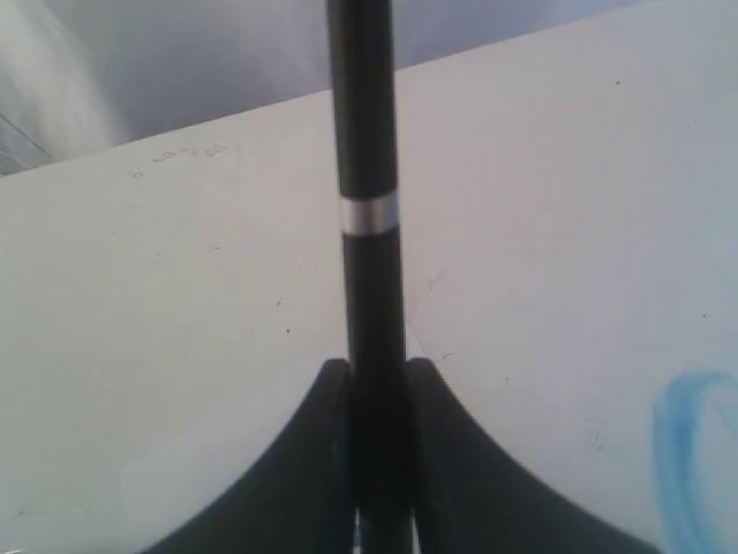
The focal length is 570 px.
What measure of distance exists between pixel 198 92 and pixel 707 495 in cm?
52.9

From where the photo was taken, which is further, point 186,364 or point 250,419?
point 186,364

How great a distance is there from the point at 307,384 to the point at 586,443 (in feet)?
0.55

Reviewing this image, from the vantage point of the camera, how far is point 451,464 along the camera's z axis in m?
0.08

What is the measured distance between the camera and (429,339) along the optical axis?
353 mm

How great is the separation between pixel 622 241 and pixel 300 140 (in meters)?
0.25

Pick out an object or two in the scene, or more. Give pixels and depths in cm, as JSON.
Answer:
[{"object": "table", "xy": [138, 346], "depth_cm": 41.6}, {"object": "brush", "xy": [367, 139], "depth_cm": 8.7}]

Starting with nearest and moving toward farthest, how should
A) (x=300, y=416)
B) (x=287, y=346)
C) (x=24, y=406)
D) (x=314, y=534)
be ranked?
(x=314, y=534), (x=300, y=416), (x=287, y=346), (x=24, y=406)

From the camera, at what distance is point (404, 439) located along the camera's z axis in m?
0.10

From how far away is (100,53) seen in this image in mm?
527

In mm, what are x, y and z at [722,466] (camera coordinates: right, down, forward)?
(173, 105, 280)

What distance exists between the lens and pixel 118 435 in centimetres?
38.7

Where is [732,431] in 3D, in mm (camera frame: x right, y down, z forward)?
(181, 89, 285)

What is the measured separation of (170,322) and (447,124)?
25.2cm

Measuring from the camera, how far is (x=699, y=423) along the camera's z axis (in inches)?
11.45

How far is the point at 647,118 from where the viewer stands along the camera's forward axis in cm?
37.9

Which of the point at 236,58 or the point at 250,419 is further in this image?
the point at 236,58

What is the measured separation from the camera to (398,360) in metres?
0.10
